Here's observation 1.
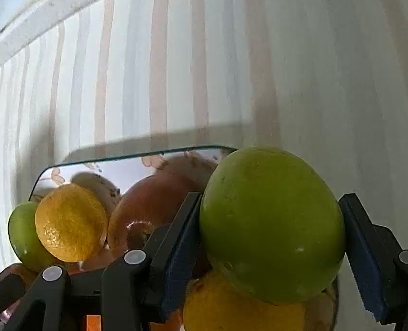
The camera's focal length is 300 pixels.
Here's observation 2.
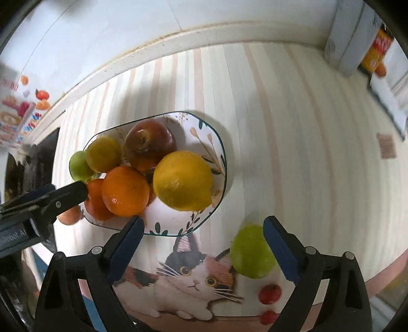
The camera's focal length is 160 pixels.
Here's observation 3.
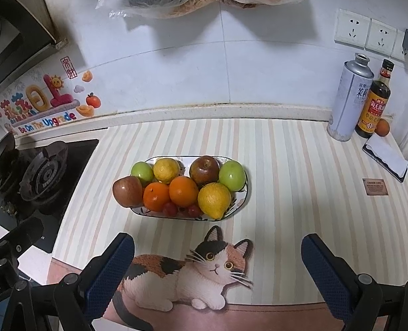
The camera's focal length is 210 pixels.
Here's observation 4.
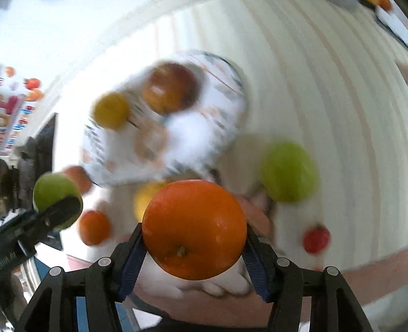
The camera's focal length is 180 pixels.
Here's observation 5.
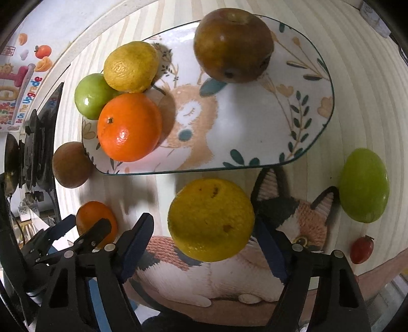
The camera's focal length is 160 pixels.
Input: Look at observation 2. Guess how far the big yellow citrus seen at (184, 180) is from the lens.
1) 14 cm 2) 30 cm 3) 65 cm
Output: 1
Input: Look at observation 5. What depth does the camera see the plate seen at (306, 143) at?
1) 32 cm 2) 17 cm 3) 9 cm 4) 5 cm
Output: 3
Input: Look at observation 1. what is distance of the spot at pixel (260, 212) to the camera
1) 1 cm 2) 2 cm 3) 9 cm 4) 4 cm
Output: 3
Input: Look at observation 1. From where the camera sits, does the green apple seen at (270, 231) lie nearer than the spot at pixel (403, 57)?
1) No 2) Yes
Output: 2
